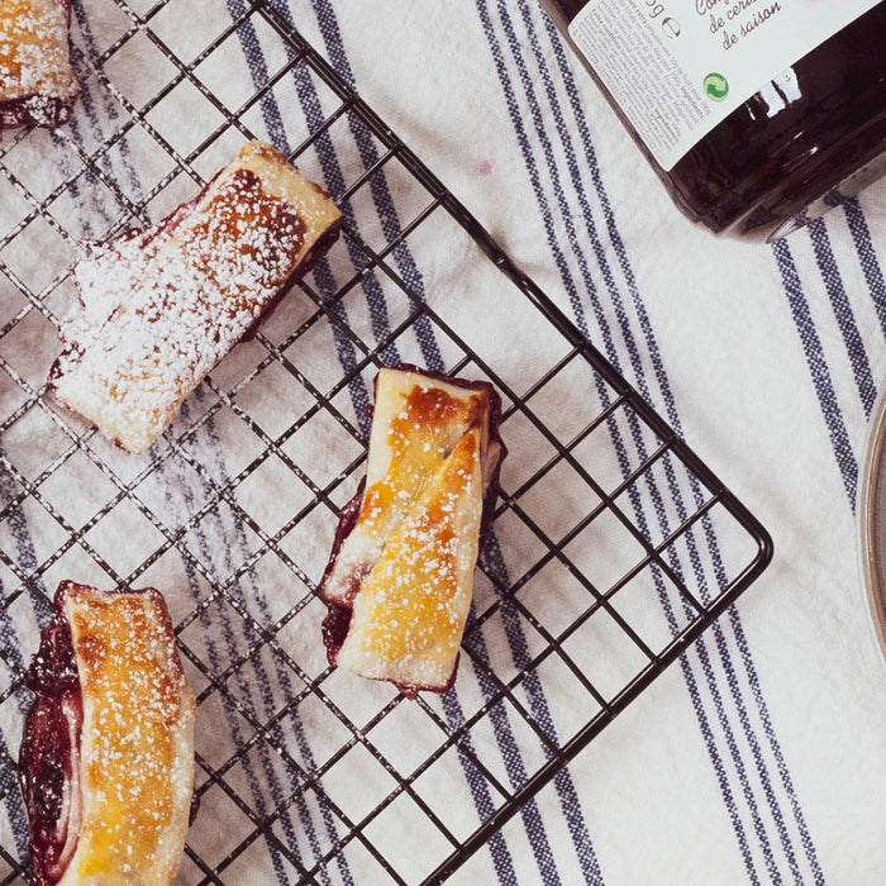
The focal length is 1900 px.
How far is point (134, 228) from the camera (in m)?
0.575
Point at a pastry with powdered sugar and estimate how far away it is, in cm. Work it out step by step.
Position in the image: (414, 530)
Opposite edges: (384, 677), (444, 376)
Size in the image = √((444 − 384)² + (677 − 376)²) = 307 px
True size ≈ 8.8 cm
Distance = focal length × true size ÷ size in the image = 1900 × 8.8 ÷ 307 = 54.5 cm
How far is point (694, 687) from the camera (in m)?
0.590
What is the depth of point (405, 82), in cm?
58.9
